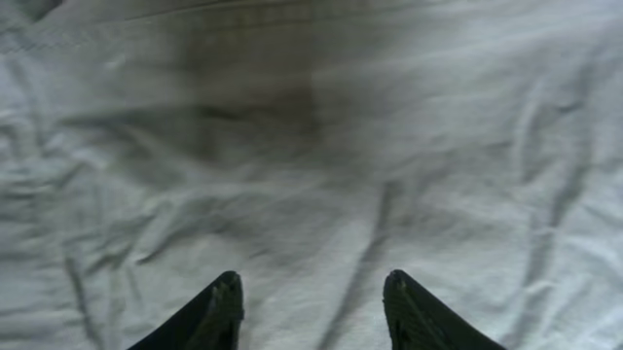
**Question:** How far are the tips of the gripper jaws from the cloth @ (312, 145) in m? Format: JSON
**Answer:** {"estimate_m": 0.075}

